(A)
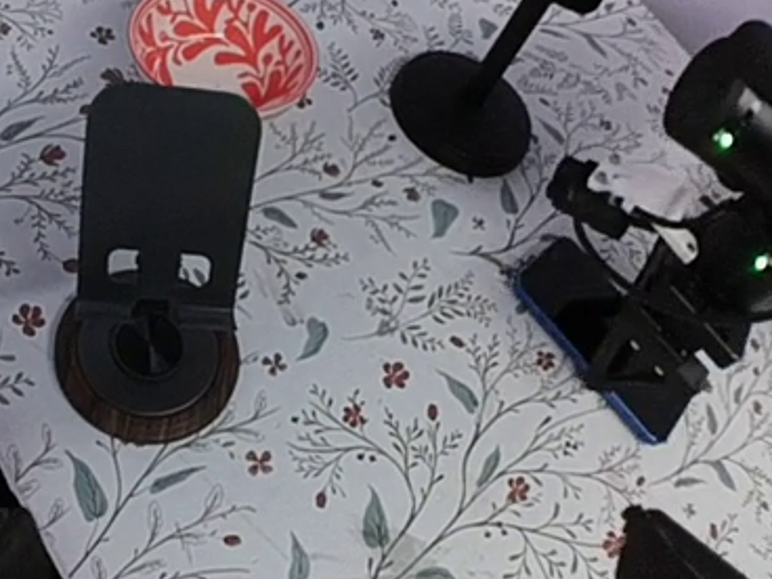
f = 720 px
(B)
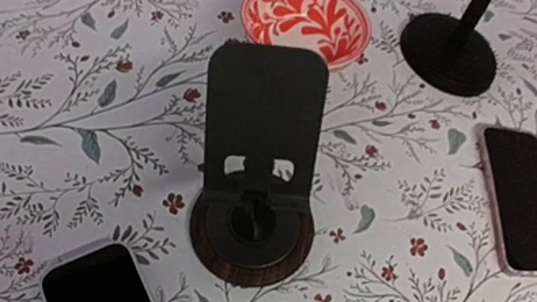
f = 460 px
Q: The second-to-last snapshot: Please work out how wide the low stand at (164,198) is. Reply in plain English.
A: About 6.8 cm.
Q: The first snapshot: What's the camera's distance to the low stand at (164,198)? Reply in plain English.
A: It's roughly 27.8 cm from the lens.
